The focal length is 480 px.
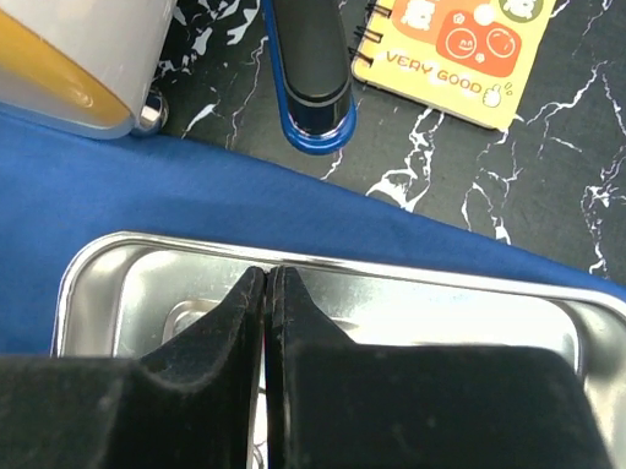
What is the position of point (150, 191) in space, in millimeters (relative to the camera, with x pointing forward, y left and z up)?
(235, 81, 21)

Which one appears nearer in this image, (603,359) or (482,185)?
(603,359)

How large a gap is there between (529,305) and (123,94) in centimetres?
19.7

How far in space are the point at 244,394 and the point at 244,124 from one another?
17.0 cm

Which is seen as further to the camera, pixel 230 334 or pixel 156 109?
pixel 156 109

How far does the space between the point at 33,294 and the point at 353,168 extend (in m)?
0.174

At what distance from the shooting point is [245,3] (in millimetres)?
243

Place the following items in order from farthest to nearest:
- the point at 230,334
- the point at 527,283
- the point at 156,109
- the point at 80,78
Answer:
the point at 156,109, the point at 527,283, the point at 80,78, the point at 230,334

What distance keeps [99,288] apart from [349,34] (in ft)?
0.558

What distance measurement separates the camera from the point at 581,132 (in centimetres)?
23.8

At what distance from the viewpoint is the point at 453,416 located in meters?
0.032

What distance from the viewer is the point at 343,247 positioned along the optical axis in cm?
23.3

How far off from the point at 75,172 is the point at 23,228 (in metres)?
0.040

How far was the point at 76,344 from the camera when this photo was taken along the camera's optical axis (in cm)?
20.6

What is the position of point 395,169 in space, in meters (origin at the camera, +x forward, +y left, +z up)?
(0.241, -0.041, 0.032)

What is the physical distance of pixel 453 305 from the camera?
0.760 feet

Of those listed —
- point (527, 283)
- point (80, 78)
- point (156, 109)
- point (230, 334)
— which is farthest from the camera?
point (156, 109)

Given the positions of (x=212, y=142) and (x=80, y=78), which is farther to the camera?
(x=212, y=142)

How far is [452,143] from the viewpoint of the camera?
24.0 centimetres

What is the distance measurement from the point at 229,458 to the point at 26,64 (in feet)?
0.290

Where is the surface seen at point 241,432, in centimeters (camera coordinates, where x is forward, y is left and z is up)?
(9.7, 1.4, -4.0)

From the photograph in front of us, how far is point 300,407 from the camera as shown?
1.61 inches

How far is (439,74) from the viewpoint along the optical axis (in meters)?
0.228
